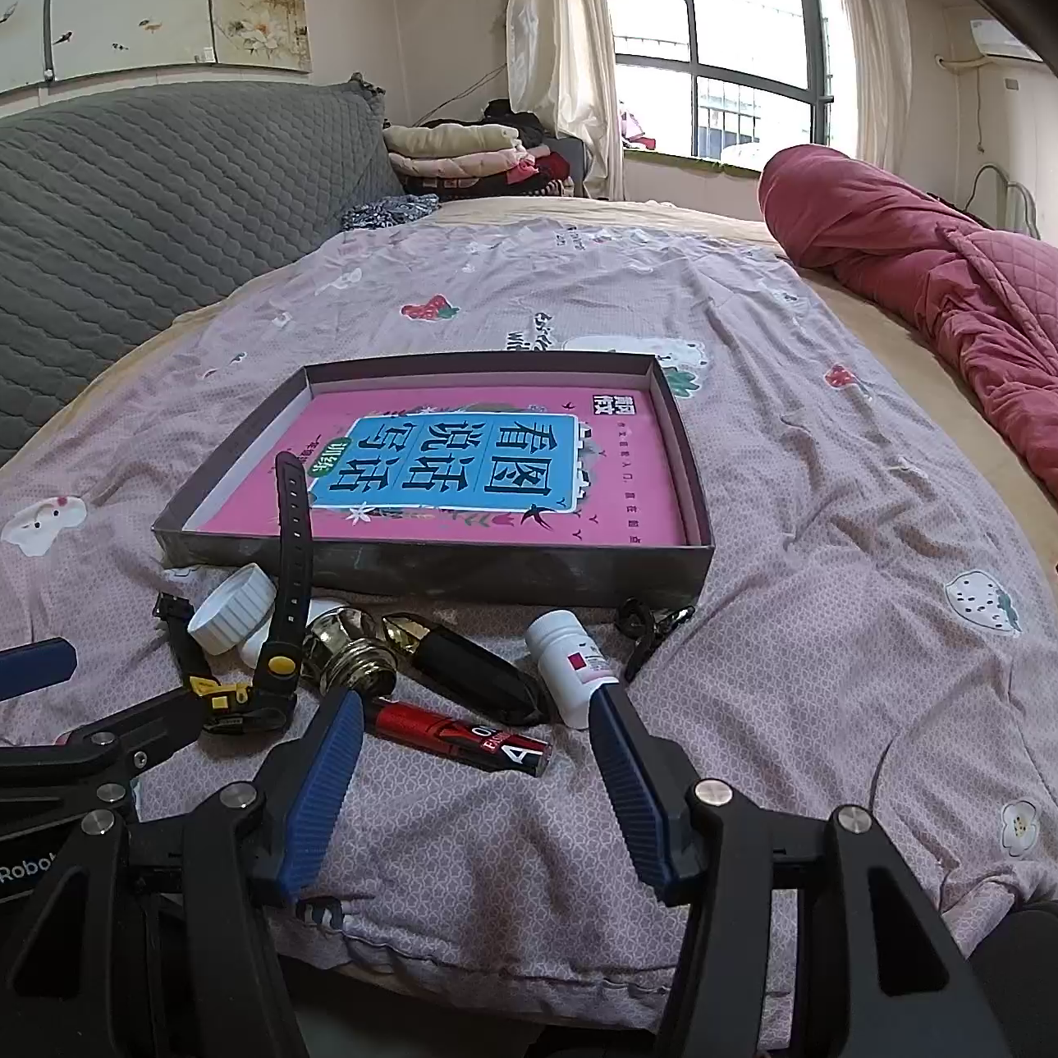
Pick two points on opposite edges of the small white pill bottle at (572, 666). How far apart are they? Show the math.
Real size ≈ 2.5 cm
Opposite edges: (544, 682), (600, 652)
Size in the image = √((600 − 544)² + (682 − 652)²) = 64 px
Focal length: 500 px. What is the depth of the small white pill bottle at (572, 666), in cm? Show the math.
Distance from the camera = focal length × real size ÷ size in the image = 500 × 2.5 ÷ 64 = 19.5 cm
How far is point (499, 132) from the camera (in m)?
1.349
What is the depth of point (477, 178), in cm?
147.9
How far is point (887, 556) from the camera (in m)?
0.244
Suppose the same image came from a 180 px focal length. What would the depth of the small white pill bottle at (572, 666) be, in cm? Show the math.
Distance from the camera = focal length × real size ÷ size in the image = 180 × 2.5 ÷ 64 = 7.0 cm
